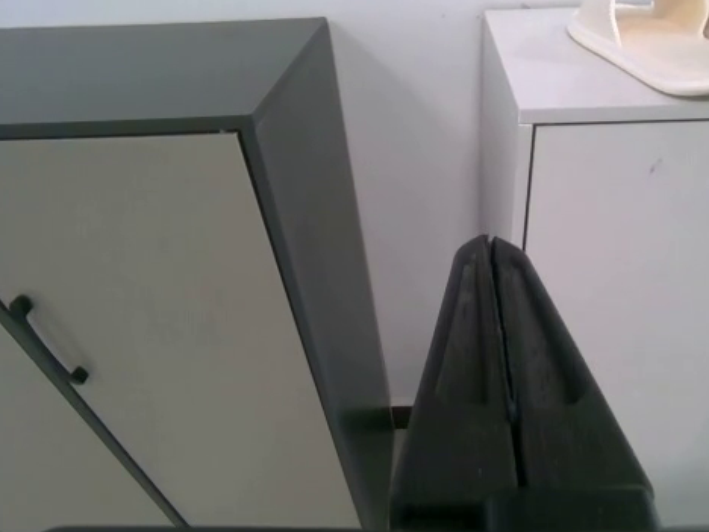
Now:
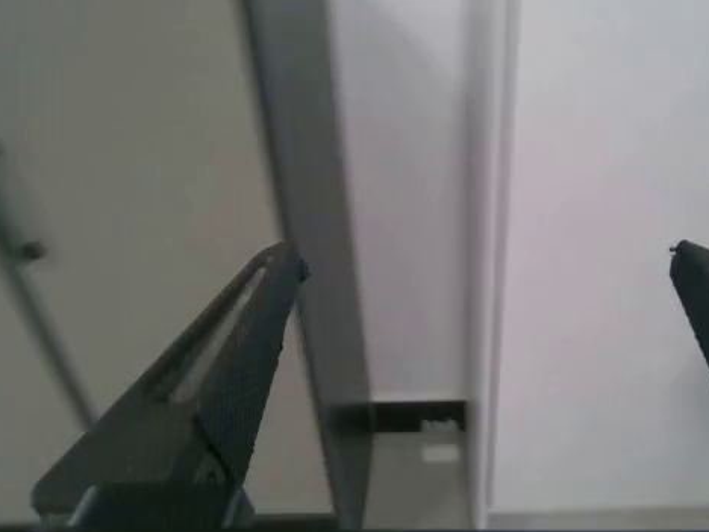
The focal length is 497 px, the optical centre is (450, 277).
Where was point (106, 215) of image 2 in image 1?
[142, 347]
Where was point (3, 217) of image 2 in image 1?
[49, 349]
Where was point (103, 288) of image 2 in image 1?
[142, 400]
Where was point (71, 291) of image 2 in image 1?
[113, 402]
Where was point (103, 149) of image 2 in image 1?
[136, 298]
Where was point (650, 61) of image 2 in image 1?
[665, 220]
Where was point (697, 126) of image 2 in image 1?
out of view
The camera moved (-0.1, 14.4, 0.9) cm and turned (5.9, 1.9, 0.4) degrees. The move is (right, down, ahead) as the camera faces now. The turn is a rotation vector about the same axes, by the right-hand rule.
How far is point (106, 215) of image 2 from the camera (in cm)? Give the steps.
Same point in image 1: (142, 347)
Lens distortion: small
Without the rotation = (142, 347) rotated by (-5.9, -1.9, -0.4) degrees = (113, 405)
Disparity in y = 405 - 215 = 190 px
Pixels from centre = 405 - 277 = 128 px
Depth = (focal length × move down - pixels from centre × move ahead) / disparity = (497 × 14.4 - 128 × 0.9) / 190 = (7156.8 - 115.2) / 190 = 7041.6 / 190 = 37.1 cm
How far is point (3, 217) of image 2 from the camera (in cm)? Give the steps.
Same point in image 1: (49, 349)
Lens distortion: small
Without the rotation = (49, 349) rotated by (-5.9, -1.9, -0.4) degrees = (13, 408)
Disparity in y = 408 - 217 = 191 px
Pixels from centre = 408 - 277 = 131 px
Depth = (focal length × move down - pixels from centre × move ahead) / disparity = (497 × 14.4 - 131 × 0.9) / 191 = (7156.8 - 117.9) / 191 = 7038.9 / 191 = 36.9 cm
